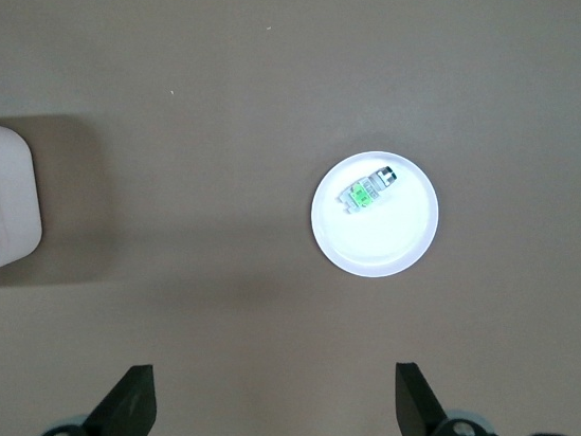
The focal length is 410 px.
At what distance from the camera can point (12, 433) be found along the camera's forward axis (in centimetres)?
68.8

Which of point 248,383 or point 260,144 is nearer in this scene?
point 260,144

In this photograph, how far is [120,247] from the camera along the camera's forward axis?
25.08 inches

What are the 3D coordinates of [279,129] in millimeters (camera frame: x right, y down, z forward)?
(-15, -129, 601)

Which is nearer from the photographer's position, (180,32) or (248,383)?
(180,32)

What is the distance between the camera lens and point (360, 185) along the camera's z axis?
1.893ft

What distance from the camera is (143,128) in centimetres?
61.2

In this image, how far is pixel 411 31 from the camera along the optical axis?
57.3cm

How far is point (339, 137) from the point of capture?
1.961 feet

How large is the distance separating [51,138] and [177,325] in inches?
13.47

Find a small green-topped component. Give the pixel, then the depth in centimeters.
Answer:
[364, 193], 57.7 centimeters

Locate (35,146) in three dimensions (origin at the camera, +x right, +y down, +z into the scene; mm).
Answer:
(-384, -108, 624)

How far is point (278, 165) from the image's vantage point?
0.61m

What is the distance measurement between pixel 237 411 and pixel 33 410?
0.34 m

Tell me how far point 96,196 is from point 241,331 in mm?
304

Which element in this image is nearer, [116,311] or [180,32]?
[180,32]

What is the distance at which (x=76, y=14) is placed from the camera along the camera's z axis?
23.47 inches

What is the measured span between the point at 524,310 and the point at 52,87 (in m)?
0.79

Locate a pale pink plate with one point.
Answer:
(379, 247)
